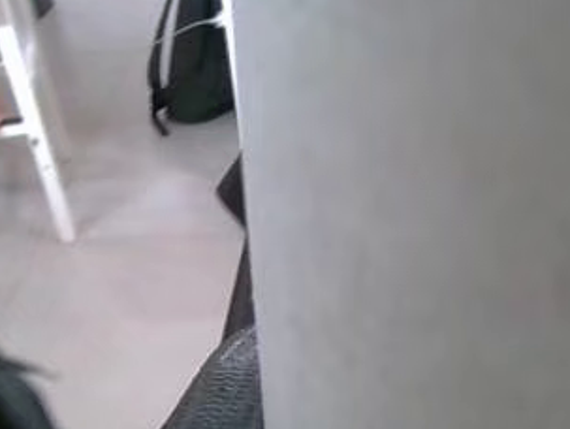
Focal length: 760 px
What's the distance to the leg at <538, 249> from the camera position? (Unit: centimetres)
4.8 cm
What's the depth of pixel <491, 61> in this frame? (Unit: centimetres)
4.5 cm
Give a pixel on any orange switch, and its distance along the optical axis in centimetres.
I can't find the orange switch in this picture.
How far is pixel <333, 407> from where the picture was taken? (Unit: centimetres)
5.2 cm
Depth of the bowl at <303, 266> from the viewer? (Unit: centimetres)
I can't find the bowl in this picture.
